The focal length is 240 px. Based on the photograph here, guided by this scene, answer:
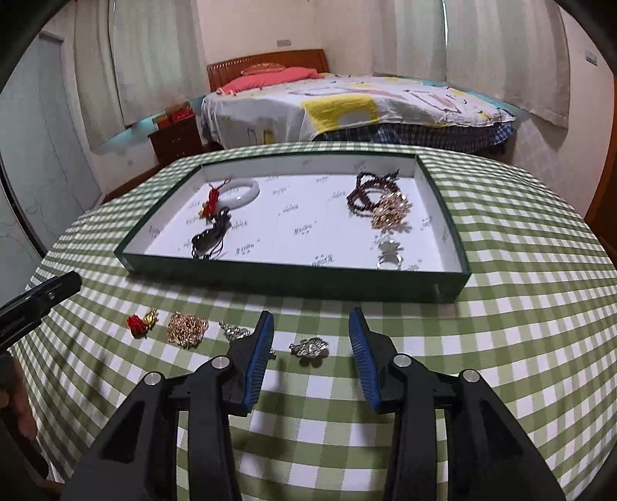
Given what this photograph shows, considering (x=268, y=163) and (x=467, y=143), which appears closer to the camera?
(x=268, y=163)

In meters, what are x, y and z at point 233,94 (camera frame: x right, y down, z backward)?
(-0.615, -1.303, -1.473)

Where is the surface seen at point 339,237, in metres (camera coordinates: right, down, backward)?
(0.026, -0.019, -0.218)

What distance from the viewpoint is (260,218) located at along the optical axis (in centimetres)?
25.4

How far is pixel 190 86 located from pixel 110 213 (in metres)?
2.107

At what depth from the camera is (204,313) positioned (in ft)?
0.569

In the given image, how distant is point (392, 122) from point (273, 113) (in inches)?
13.54

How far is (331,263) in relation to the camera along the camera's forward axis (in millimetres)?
196

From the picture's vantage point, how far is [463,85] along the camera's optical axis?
102.2 centimetres

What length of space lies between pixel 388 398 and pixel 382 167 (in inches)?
11.41

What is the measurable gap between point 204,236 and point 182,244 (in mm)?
42

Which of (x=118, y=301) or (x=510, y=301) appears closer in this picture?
(x=510, y=301)

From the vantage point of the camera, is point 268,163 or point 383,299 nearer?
point 383,299

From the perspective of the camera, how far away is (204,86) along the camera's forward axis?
165.5 cm

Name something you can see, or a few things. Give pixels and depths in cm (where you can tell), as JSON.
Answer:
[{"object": "red-and-gold charm", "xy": [141, 321], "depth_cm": 15.8}, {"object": "gold chain", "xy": [187, 329]}, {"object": "white bangle", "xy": [241, 189]}, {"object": "silver brooch", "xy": [309, 347], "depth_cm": 14.3}, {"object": "silver ring", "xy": [390, 256]}, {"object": "table", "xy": [520, 269]}]

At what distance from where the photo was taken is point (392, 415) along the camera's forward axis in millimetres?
108

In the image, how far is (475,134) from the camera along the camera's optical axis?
795 mm

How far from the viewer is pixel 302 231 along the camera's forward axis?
9.03 inches
